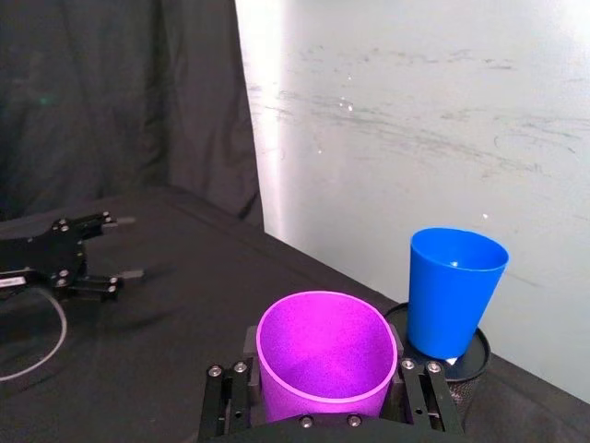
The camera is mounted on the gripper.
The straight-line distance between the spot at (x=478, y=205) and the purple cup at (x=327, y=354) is 55.9 cm.
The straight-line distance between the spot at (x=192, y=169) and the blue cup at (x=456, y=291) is 77.7 cm.
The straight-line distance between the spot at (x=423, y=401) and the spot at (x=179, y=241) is 54.3 cm.
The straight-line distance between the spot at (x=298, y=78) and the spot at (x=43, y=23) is 50.8 cm.
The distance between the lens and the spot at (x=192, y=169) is 89.7 cm.
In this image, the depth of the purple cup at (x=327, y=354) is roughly 17.0 cm.
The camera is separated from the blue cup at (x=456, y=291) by 22.9 cm.
